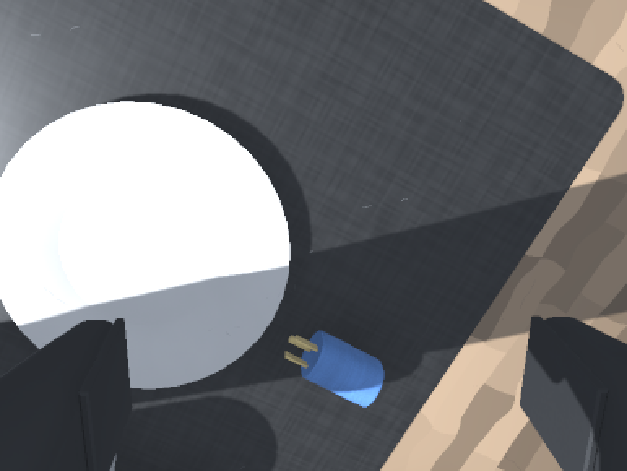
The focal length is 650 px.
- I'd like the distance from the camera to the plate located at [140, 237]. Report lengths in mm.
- 390 millimetres.
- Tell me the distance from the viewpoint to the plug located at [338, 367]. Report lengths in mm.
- Roughly 391 millimetres.
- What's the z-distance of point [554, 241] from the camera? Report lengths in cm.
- It's roughly 41.8 centimetres from the lens.
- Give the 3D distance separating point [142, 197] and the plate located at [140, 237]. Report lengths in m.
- Looks like 0.026 metres.
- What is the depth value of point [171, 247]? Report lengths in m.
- I'd say 0.393 metres.
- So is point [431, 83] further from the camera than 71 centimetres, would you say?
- no
